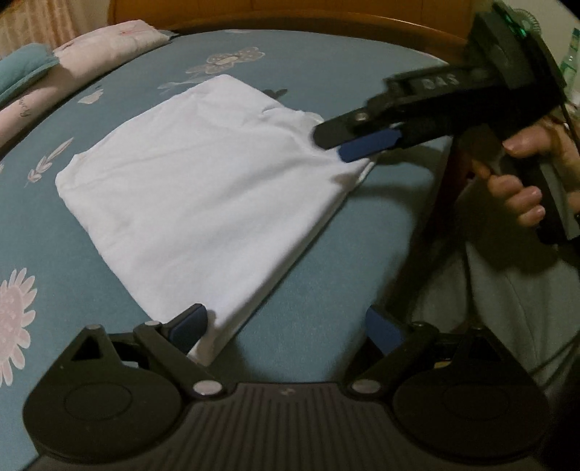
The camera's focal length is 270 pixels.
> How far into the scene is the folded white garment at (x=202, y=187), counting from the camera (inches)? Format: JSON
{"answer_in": 8}
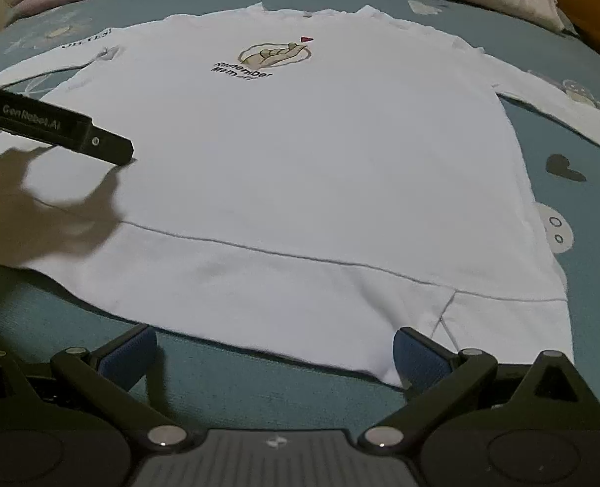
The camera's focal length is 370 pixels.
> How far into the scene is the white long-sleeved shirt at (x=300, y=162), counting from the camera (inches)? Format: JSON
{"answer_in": 9}
